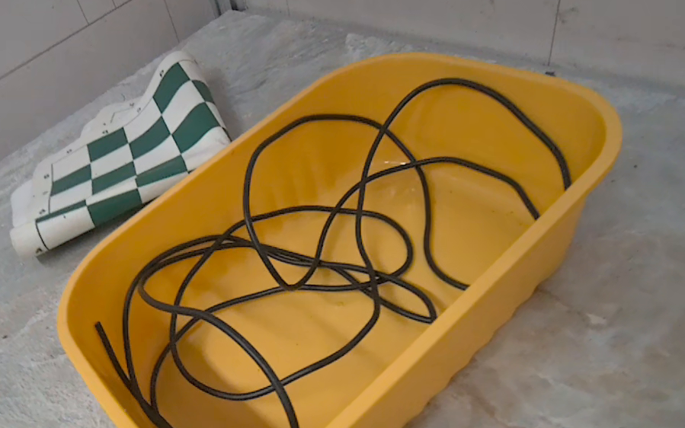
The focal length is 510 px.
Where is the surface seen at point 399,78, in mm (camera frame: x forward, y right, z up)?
(329, 28, 68)

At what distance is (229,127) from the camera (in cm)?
44.7

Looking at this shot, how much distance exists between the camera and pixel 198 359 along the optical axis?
0.855ft

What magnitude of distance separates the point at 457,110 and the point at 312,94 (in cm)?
8.1

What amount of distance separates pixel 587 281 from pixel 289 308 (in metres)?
0.146

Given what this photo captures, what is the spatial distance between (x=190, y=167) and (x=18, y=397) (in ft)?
0.605

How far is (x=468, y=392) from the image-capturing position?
232 millimetres

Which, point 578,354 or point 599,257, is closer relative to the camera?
point 578,354

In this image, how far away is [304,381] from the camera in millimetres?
241

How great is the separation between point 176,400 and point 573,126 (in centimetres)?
22.4

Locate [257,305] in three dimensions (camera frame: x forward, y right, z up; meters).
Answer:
(0.283, -0.049, -0.049)

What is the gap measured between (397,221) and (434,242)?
27 millimetres

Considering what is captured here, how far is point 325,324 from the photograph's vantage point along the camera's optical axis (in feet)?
0.876

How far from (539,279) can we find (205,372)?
0.166m

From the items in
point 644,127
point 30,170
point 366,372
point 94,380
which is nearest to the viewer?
point 94,380

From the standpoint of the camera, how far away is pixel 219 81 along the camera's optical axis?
20.30 inches

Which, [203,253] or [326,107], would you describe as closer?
[203,253]

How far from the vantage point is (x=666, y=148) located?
1.104 ft

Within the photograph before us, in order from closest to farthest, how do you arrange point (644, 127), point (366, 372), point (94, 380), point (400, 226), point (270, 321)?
point (94, 380) → point (366, 372) → point (270, 321) → point (400, 226) → point (644, 127)

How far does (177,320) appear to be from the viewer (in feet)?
0.900

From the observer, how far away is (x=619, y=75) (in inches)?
16.80

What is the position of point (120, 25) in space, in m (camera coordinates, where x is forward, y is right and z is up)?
(0.615, -0.261, 0.199)

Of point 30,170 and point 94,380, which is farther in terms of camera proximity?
point 30,170
